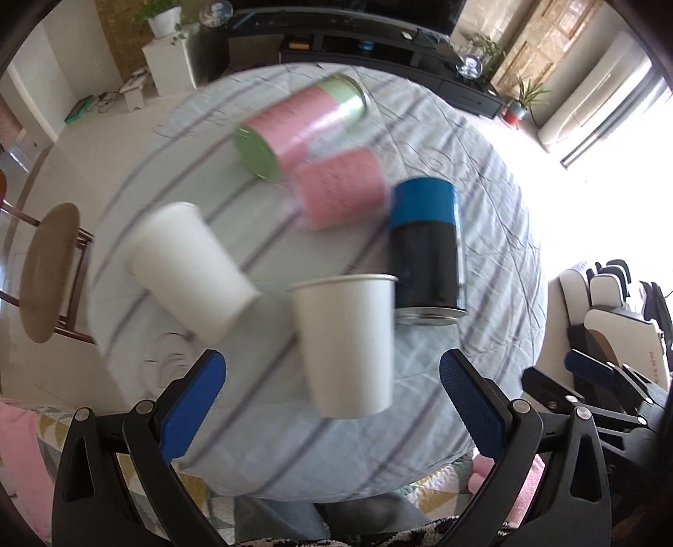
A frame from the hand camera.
Does the gap between the lens and the surface at [255, 432] exceed 12 centimeters? True or false?
True
Estimate depth: the striped grey cloth seen at [484, 253].
24.1 centimeters, roughly.
Please tell me the depth of the surface at [134, 147] as seen from the camera.
I'd say 22.9 centimeters.
In this picture, how far from the camera is the surface at [413, 163]?
About 26.3 centimeters.
The pink can seen at [341, 189] — depth?
It's about 18.5 centimeters away.
Estimate depth: the surface at [413, 401].
It's about 19.3 centimeters away.
Could you estimate how far the surface at [348, 146] is from the camera?
I'd estimate 25.7 centimeters.
Say how far the striped grey cloth seen at [484, 253] is from the pink can seen at [341, 189].
Estimated: 17.0 centimeters.
